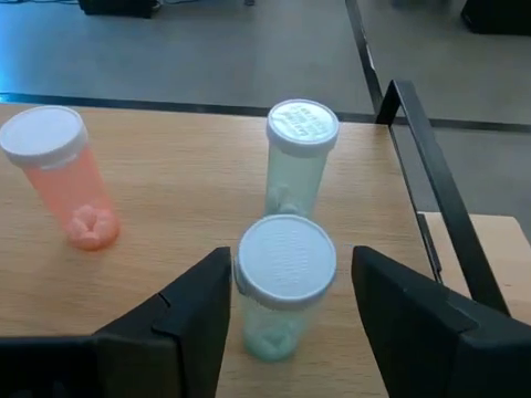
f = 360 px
Input: Please give the horizontal and the vertical move that line up the jaws with the pink bottle located at (58, 176).
Output: left: 3.2 inches; up: 0.8 inches
Input: Looking at the gripper, is the black post located at (448, 192) off to its left or its right?
Output: right
Input: Lateral shift needed to align the end effector with the green bottle located at (279, 290)?
Output: left: 0.3 inches
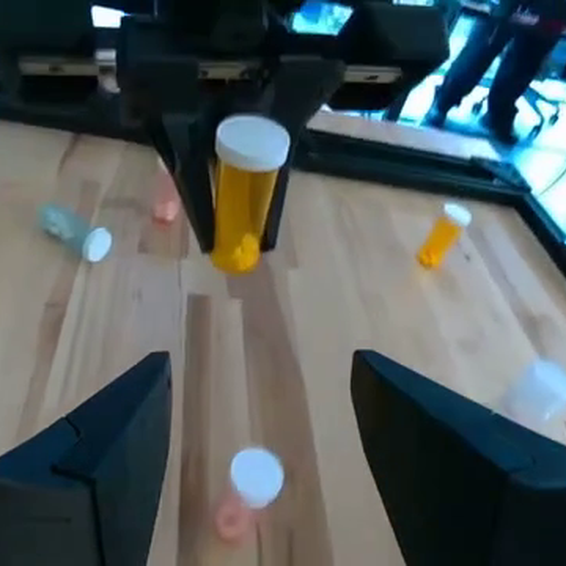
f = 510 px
Input: Please give the horizontal and the vertical move that line up the jaws with the held bottle located at (244, 195).
Output: left: 0.1 inches; up: 0.8 inches
